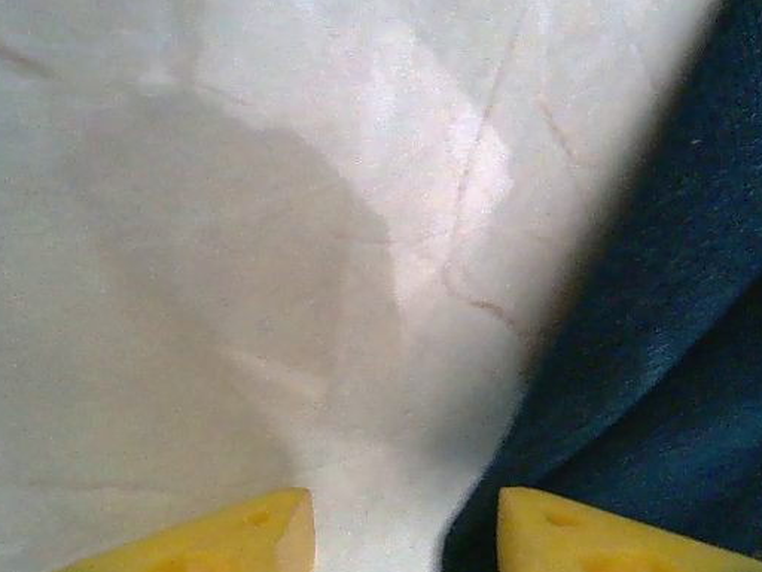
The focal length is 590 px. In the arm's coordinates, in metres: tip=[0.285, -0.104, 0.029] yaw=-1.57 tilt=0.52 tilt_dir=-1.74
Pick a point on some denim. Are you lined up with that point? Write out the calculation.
Denim: at (704, 401)
Where the gripper would land: (373, 473)
Error right in the picture ≈ 0.051 m
Error up in the picture ≈ 0.012 m
Picture right, in the arm's axes = (cos(yaw), sin(yaw)) = (cos(-1.57), sin(-1.57)) = (0.001, -1.000)
Picture up, in the arm's axes = (-sin(yaw), cos(yaw)) = (1.000, 0.001)
Move = error right * picture right + error up * picture up = 0.051 * (0.001, -1.000) + 0.012 * (1.000, 0.001) = (0.012, -0.051) m
Target = tip + move = (0.285, -0.104) + (0.012, -0.051) = (0.297, -0.155) m
Distance to move = sqrt(0.012^2 + (-0.051)^2) = 0.052 m
Lined up (within 0.02 m)? 0.052 >= 0.02, so no
